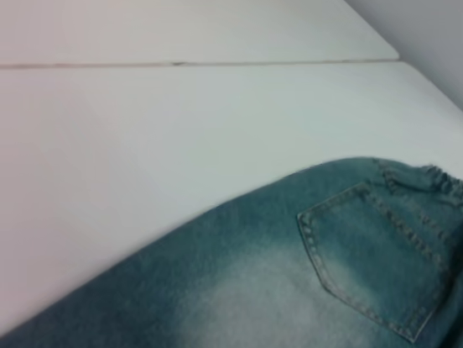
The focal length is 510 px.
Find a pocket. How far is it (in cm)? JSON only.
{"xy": [377, 256], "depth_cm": 38.9}
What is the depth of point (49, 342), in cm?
22.4
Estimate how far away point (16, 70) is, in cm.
33.5
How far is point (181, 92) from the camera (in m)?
0.416
